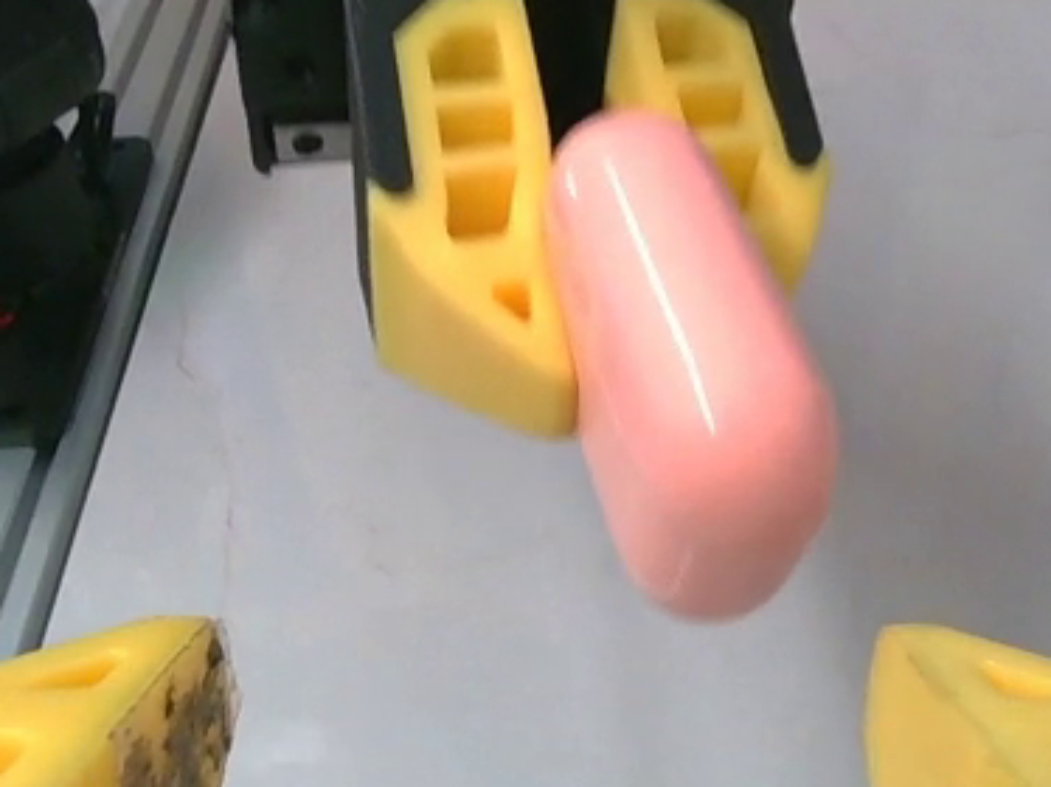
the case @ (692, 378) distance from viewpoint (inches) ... 4.5
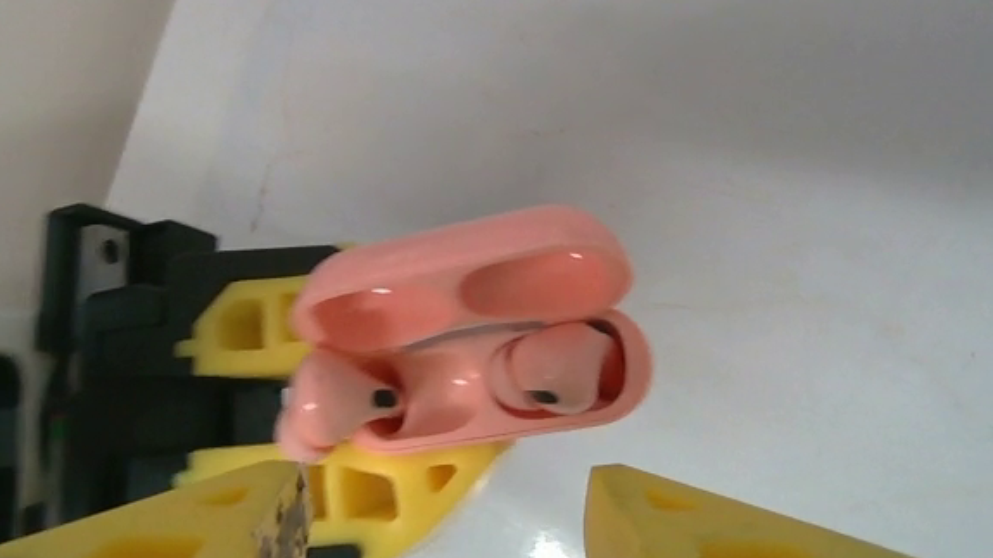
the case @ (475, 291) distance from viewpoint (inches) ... 4.6
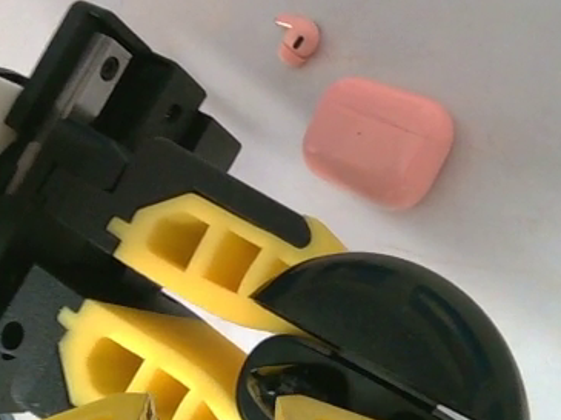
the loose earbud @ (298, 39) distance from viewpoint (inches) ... 11.0
